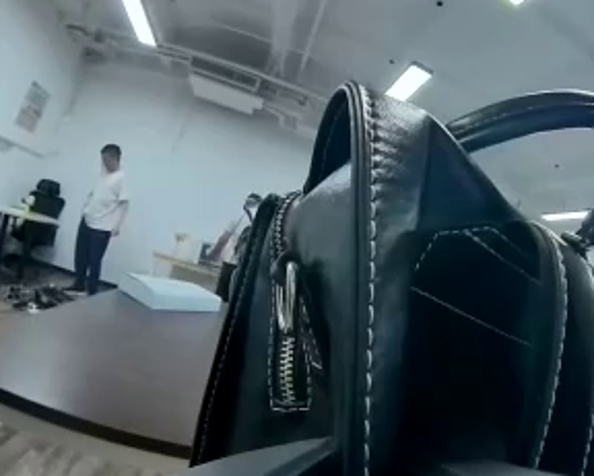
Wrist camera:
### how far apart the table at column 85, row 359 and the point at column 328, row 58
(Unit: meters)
They're about 4.163 meters apart.

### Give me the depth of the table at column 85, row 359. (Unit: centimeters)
It's 52.1 centimeters away.

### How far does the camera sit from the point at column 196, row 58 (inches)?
145.8 inches.

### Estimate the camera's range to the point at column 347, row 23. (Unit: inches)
Looks like 122.0 inches.

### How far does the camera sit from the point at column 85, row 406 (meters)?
That's 0.374 meters.

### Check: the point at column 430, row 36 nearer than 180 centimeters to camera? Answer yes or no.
No.

